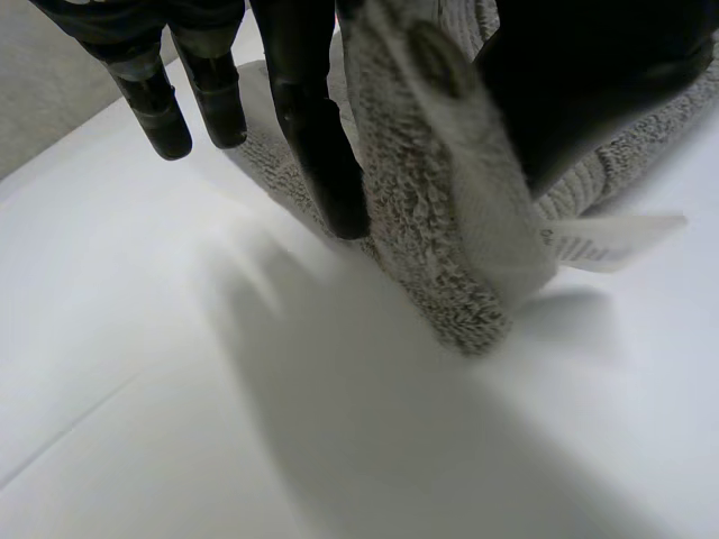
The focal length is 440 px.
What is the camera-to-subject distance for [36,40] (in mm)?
540

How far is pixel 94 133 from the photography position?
0.52 metres

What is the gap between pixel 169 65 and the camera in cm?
61.4

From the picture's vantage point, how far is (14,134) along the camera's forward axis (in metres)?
0.57

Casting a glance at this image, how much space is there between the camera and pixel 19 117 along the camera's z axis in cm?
56.5

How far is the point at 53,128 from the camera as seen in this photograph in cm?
58.8

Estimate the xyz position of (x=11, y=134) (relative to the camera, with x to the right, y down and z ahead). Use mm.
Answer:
(-453, -181, 567)

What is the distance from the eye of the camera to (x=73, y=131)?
57.8 cm

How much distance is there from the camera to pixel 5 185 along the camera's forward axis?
1.808ft

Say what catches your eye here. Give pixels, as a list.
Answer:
- little white label [607, 238]
